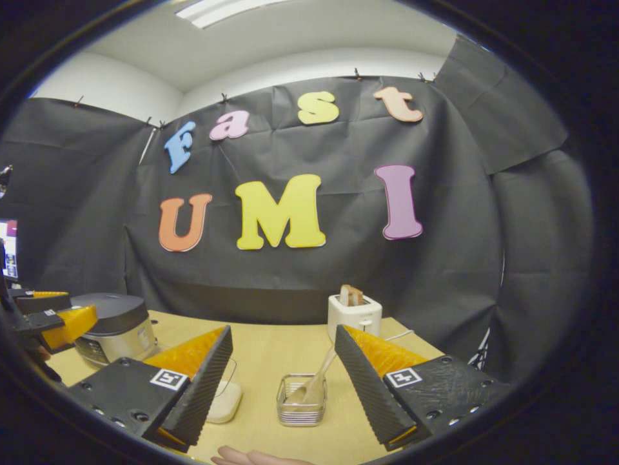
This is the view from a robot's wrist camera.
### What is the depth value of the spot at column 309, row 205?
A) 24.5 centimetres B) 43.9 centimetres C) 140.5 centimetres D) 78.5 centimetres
D) 78.5 centimetres

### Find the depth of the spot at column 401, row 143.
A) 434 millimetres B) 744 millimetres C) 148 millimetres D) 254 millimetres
B) 744 millimetres

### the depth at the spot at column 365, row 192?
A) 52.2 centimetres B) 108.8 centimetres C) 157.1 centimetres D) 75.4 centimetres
D) 75.4 centimetres

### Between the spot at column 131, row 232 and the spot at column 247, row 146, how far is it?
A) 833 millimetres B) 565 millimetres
A) 833 millimetres

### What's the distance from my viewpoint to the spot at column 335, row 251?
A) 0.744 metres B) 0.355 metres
A) 0.744 metres

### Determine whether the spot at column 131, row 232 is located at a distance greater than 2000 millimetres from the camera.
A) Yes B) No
B) No

